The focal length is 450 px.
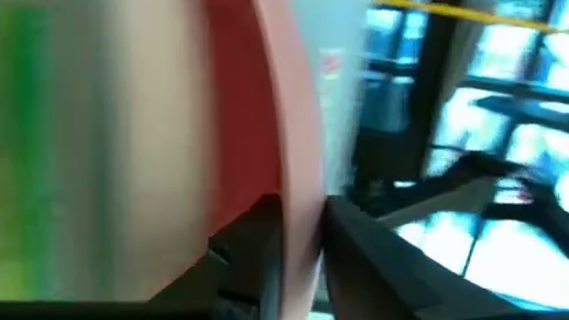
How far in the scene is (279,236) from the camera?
8.4cm

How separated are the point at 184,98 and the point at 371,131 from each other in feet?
2.41

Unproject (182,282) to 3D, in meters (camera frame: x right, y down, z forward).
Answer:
(-0.014, 0.017, 0.062)

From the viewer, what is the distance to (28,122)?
8.77 inches

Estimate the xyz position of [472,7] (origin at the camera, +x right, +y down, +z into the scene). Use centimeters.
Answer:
(30.8, -25.3, 74.0)

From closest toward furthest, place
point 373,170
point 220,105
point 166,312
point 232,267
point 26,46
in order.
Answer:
point 166,312 → point 232,267 → point 220,105 → point 26,46 → point 373,170

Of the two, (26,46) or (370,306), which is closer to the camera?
(370,306)

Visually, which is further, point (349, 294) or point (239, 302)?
point (349, 294)

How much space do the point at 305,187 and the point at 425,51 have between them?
0.80 meters

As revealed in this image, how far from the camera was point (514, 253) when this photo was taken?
2899 mm

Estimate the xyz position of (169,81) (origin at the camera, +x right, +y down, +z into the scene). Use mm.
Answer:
(-31, -21, 117)

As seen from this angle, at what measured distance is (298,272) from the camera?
3.57 inches

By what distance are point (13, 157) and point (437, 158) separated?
2.410ft

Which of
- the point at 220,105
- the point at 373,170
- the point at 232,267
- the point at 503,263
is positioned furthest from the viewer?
the point at 503,263

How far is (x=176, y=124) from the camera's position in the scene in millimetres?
121

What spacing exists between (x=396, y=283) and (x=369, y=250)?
0.01 metres

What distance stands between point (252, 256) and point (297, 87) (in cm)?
4.4

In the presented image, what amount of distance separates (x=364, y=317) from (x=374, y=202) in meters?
0.51

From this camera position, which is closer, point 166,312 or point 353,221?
point 166,312

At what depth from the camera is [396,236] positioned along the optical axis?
0.262ft

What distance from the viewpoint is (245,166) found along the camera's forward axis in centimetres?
13.9

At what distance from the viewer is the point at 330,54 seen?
0.38 meters

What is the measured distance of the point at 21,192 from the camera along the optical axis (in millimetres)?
230
